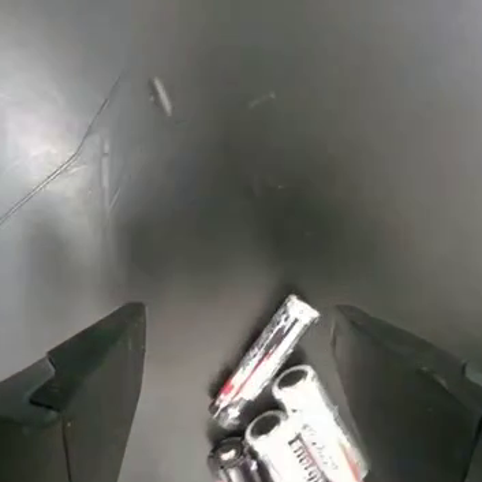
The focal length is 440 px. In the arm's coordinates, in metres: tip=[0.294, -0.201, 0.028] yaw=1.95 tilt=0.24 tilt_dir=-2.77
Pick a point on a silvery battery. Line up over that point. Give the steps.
Silvery battery: at (295, 316)
Going straight down, the gripper lands at: (234, 305)
Gap right in the picture: about 0.017 m
Gap up in the picture: about -0.001 m
Picture right, in the arm's axes = (cos(yaw), sin(yaw)) = (cos(1.95), sin(1.95)) = (-0.370, 0.929)
Picture up, in the arm's axes = (-sin(yaw), cos(yaw)) = (-0.929, -0.370)
Move = gap right * picture right + gap up * picture up = 0.017 * (-0.370, 0.929) + (-0.001) * (-0.929, -0.370) = (-0.005, 0.016) m
Goal = tip + move = (0.294, -0.201) + (-0.005, 0.016) = (0.289, -0.185) m
Length of the move = sqrt((-0.005)^2 + 0.016^2) = 0.017 m
Already lined up (within 0.02 m)? 0.017 < 0.02, so yes
